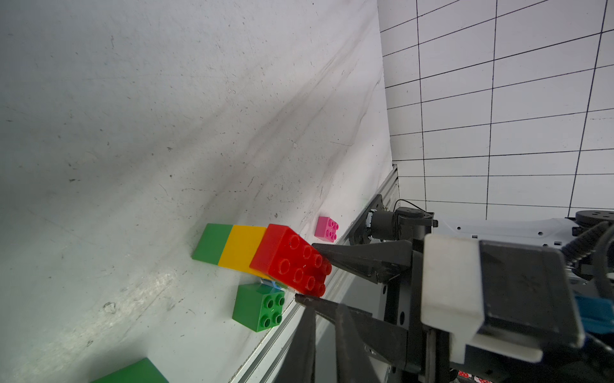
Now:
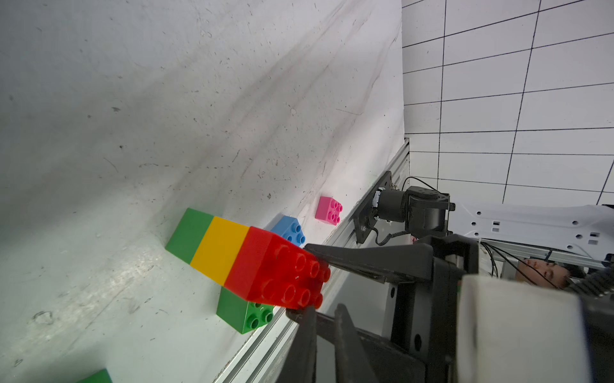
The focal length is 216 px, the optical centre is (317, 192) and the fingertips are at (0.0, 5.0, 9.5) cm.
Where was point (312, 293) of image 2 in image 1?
[316, 283]
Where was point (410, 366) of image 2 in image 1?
[394, 331]
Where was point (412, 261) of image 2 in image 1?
[396, 254]
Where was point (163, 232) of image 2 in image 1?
[195, 243]
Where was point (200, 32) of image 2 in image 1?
[228, 90]
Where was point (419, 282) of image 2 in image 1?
[403, 272]
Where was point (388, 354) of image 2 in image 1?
[376, 323]
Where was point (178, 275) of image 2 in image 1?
[204, 280]
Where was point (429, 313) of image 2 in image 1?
[410, 293]
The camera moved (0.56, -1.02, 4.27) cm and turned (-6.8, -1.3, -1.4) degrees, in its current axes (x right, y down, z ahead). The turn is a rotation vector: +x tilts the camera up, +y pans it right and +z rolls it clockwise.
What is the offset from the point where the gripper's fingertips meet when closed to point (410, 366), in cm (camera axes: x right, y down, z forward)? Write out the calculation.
Match in image 1: (394, 331)
Lens distortion: small
Corrected for the turn = (394, 331) rotated by (6.8, 1.3, 1.4) degrees = (391, 300)
Shift in y = 300 - 366 = -66 px
Pixels from centre = 300 - 192 = 108 px
Depth = (focal length × move down - pixels from centre × move ahead) / shift = (216 × (-1.02) - 108 × 4.27) / (-66) = (-220.32 - 461.16) / (-66) = -681.48 / (-66) = 10.3 cm
Right of the camera ≈ 4.4 cm
Down from the camera ≈ 7.8 cm
From the fingertips = (right, down, depth) - fingertips = (4.4, 7.8, 10.3) - (0.0, 5.0, 9.5) = (4.4, 2.8, 0.8) cm
Between the fingers? no
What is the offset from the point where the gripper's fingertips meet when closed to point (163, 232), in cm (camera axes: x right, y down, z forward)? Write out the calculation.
Match in image 1: (195, 243)
Lens distortion: small
Corrected for the turn = (195, 243) rotated by (6.8, 1.3, 1.4) degrees = (203, 213)
Shift in x = 203 - 163 = 40 px
Pixels from centre = 203 - 317 = -114 px
Depth = (focal length × move right - pixels from centre × move ahead) / shift = (216 × 0.56 - (-114) × 4.27) / 40 = (120.96 - (-486.78)) / 40 = 607.74 / 40 = 15.2 cm
Right of the camera ≈ -10.9 cm
Down from the camera ≈ 2.6 cm
From the fingertips = (right, down, depth) - fingertips = (-10.9, 2.6, 15.2) - (0.0, 5.0, 9.5) = (-10.9, -2.4, 5.7) cm
Between the fingers? no
